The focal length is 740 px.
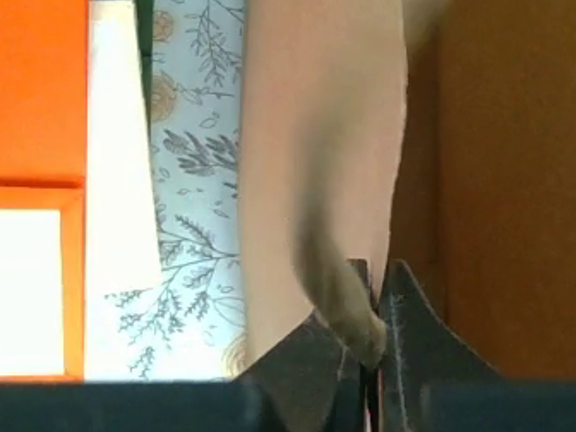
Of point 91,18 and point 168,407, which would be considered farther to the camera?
point 91,18

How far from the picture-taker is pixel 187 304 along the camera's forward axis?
421mm

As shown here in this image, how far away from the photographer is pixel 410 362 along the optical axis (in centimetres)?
8.9

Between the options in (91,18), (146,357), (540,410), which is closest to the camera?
(540,410)

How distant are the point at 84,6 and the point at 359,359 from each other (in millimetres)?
299

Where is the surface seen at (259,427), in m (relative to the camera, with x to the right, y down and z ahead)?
(-0.001, 0.010, 0.036)

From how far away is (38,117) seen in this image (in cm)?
36.4

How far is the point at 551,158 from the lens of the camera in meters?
0.267

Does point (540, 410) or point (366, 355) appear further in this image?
point (366, 355)

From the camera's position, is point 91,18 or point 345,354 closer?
point 345,354

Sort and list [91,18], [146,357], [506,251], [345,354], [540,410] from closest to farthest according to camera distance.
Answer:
[540,410]
[345,354]
[506,251]
[91,18]
[146,357]

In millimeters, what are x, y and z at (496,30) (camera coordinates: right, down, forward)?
(86, -77, 292)

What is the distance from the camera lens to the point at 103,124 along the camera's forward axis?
14.75 inches

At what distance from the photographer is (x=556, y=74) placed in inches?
10.26

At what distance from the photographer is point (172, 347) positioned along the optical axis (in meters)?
0.420

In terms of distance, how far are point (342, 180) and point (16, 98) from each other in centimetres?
25.6

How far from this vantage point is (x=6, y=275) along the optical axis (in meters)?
0.384

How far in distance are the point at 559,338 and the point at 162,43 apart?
0.873 ft

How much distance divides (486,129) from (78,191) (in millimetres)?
199

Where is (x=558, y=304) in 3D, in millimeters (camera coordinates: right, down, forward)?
(100, 33, 264)

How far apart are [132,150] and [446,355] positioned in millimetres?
311

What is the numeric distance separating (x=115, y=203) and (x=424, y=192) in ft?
0.514

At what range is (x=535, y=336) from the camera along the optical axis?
0.277 meters
